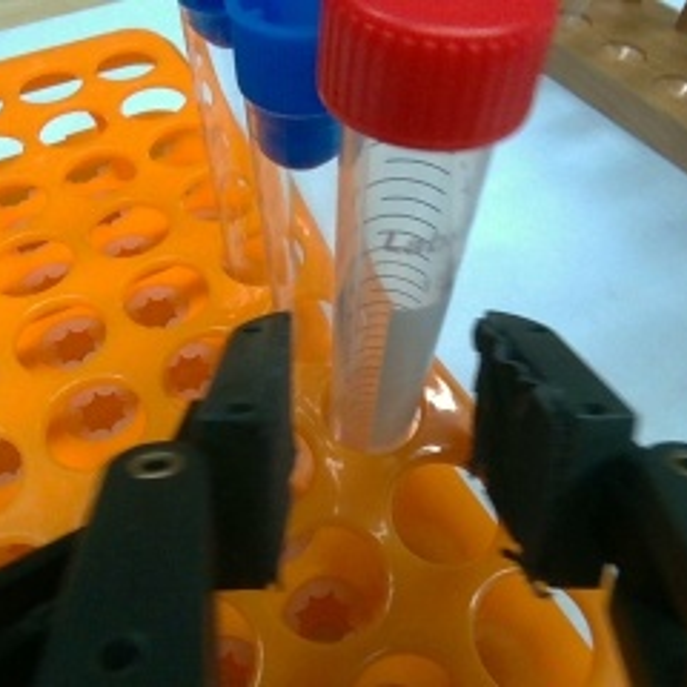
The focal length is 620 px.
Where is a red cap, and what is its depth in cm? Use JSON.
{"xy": [433, 64], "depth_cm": 5.1}
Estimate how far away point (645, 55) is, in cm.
25.2
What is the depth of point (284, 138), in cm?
7.8
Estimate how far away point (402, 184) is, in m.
0.063
